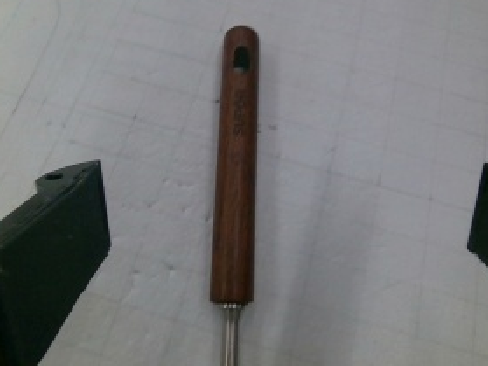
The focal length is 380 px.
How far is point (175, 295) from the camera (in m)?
0.156
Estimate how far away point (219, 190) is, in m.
0.163
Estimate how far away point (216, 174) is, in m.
0.168
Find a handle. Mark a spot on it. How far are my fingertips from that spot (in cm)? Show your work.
Where the fingertips would meet: at (282, 181), depth ≈ 11.4 cm
Handle: at (233, 247), depth ≈ 15.2 cm
Ahead = object depth - fingertip depth = 15.2 - 11.4 = 3.8 cm
Right of the fingertips ≈ -1.6 cm
Down from the fingertips ≈ 2.9 cm
Straight-line distance = √(ahead² + right² + down²) = √(3.8² + (-1.6)² + 2.9²) = 5.0 cm
